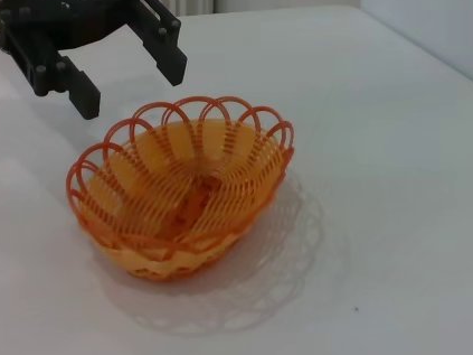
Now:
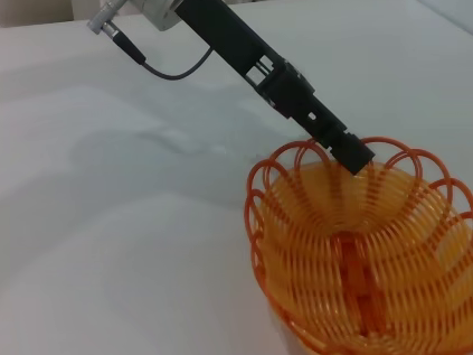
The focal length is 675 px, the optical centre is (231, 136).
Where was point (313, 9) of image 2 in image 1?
[271, 21]
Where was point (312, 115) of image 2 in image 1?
moved
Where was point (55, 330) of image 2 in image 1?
[15, 312]
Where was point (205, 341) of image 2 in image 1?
[162, 320]
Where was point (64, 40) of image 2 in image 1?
hidden
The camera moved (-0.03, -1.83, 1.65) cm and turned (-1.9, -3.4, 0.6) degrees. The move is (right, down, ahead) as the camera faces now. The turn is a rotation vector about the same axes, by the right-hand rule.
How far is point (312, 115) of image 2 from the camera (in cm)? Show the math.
Match in image 1: it moved, so can't triangulate
Depth ≈ 36.3 cm
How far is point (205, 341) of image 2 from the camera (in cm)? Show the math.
Match in image 1: (162, 320)
Lens distortion: small
Corrected for the turn = (162, 320) rotated by (1.9, 3.4, -0.6) degrees = (204, 296)
Parallax in y = 296 - 341 = -45 px
Pixels from centre = 296 - 136 = 160 px
Depth = (focal length · move down - pixels from centre · move ahead) / parallax = (675 · (-1.83) - 160 · 1.65) / (-45) = (-1235.25 - 264) / (-45) = -1499.25 / (-45) = 33.3 cm
